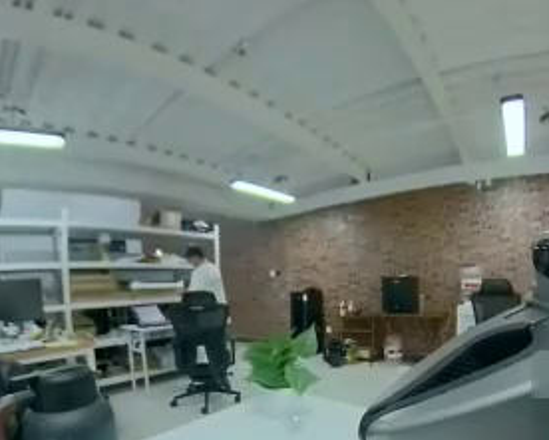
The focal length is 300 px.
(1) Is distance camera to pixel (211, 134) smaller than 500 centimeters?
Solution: yes
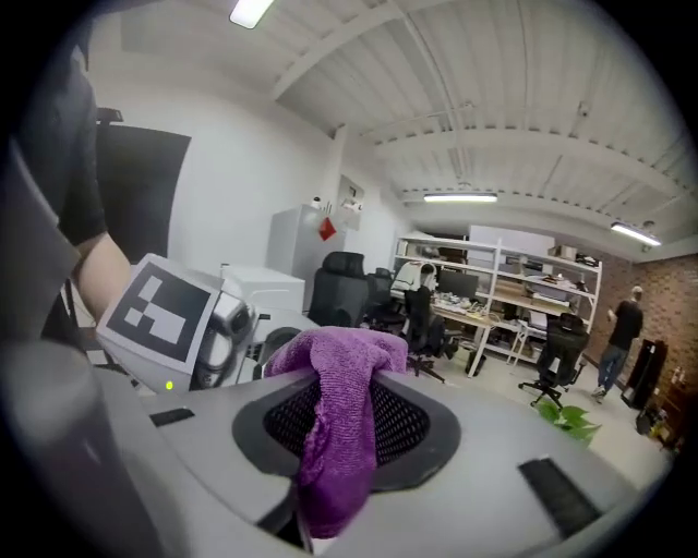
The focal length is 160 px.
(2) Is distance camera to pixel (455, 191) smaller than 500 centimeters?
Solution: yes
